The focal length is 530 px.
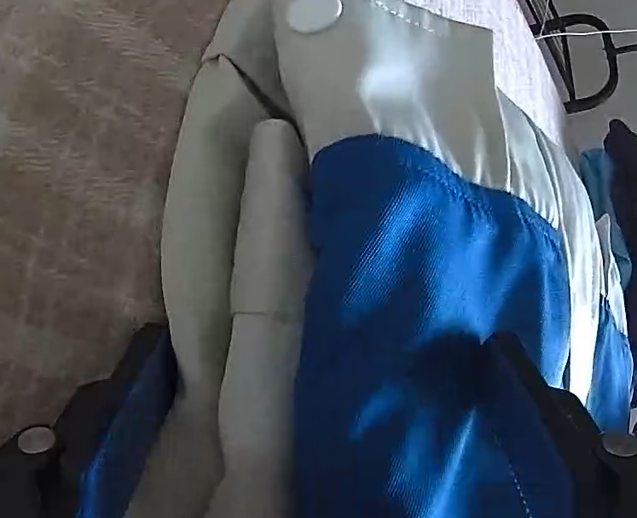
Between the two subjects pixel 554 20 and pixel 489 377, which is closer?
pixel 489 377

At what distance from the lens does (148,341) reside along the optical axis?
11.1cm

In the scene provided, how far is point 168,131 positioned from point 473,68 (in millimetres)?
91

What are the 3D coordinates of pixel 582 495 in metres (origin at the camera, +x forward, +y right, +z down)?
(0.073, 0.043, 0.040)

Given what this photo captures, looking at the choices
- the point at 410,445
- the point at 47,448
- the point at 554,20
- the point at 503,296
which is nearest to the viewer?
the point at 47,448

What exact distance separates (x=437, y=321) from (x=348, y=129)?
4.7 cm

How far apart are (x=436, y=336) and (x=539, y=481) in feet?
0.126

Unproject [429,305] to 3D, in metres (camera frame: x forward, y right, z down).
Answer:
(0.110, 0.023, 0.010)

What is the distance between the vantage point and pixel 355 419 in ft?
0.323

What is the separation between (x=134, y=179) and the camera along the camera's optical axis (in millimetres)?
125

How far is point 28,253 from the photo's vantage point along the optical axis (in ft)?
0.336

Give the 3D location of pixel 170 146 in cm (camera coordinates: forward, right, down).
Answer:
(13.3, -3.9, -2.9)

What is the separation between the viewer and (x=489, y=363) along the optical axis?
0.112m

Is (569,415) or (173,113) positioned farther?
(173,113)

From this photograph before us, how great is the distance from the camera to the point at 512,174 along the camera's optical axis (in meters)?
0.149

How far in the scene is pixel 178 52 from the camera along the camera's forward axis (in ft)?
0.446

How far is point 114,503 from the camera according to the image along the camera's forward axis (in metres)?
0.084

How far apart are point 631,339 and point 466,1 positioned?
0.432 meters

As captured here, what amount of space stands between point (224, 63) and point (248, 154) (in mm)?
28

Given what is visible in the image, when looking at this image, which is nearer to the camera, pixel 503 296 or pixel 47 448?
pixel 47 448

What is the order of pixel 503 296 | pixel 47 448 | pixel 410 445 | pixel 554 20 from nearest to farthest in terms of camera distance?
pixel 47 448 → pixel 410 445 → pixel 503 296 → pixel 554 20

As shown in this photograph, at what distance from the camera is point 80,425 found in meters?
0.085

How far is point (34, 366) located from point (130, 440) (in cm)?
2.9
